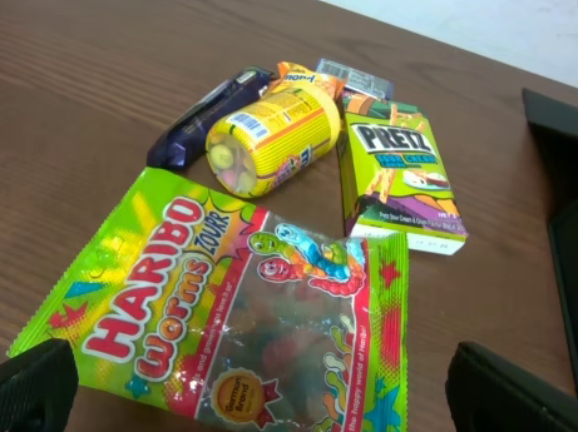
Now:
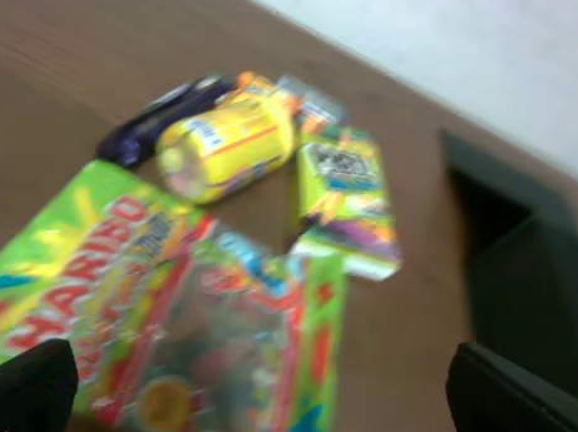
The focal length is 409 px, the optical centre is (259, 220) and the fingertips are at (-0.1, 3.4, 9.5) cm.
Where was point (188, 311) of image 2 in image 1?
[252, 303]
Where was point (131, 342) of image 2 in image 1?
[199, 337]
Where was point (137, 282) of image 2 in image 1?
[199, 279]
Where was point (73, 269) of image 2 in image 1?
[139, 272]
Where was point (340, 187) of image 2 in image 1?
[394, 163]
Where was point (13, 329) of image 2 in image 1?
[92, 333]
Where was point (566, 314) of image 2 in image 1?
out of view
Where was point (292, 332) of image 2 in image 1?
[360, 315]
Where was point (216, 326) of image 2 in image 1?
[281, 315]
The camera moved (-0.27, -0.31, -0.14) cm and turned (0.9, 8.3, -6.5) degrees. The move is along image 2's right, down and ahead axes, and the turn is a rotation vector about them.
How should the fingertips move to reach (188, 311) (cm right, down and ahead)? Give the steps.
In image 1: (252, 303)
Lens distortion: small
Without the rotation = (252, 303) rotated by (-0.9, -8.3, 6.5) degrees = (182, 306)
Disparity in x = 182 - 188 = -6 px, too small to triangulate
Depth by eye ≈ 21.4 cm
Right of the camera = (x - centre x) * depth / focal length = (188 - 259) * 21.4 / 409 = -3.7 cm
Down from the camera = (y - centre y) * depth / focal length = (311 - 220) * 21.4 / 409 = 4.8 cm
Offset = (right, down, depth) - fingertips = (-3.7, 4.8, 21.4) - (-0.1, 3.4, 9.5) = (-3.6, 1.4, 11.9) cm
Between the fingers? no
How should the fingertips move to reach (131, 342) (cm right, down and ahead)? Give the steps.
In image 1: (199, 337)
Lens distortion: small
Without the rotation = (199, 337) rotated by (-0.9, -8.3, 6.5) degrees = (122, 337)
Disparity in x = 122 - 131 = -9 px, too small to triangulate
Depth by eye ≈ 19.4 cm
Right of the camera = (x - centre x) * depth / focal length = (131 - 259) * 19.4 / 409 = -6.1 cm
Down from the camera = (y - centre y) * depth / focal length = (342 - 220) * 19.4 / 409 = 5.8 cm
Offset = (right, down, depth) - fingertips = (-6.1, 5.8, 19.4) - (-0.1, 3.4, 9.5) = (-6.0, 2.4, 9.9) cm
Between the fingers? no
